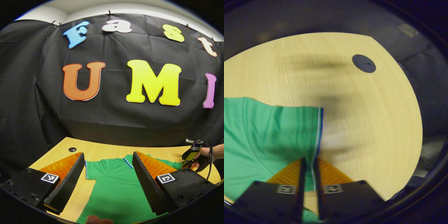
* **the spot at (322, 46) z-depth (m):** 0.161
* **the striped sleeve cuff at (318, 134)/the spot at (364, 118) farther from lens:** spot at (364, 118)
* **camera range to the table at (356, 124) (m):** 0.149
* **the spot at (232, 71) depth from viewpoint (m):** 0.103
